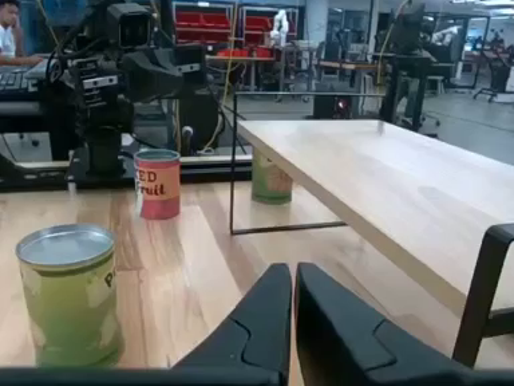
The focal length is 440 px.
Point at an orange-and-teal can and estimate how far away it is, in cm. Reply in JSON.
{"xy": [158, 161], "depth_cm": 58.4}
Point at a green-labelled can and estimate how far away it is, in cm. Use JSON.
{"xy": [271, 180], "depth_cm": 67.4}
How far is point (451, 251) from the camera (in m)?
0.21
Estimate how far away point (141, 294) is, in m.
0.43
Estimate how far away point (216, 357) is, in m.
0.06
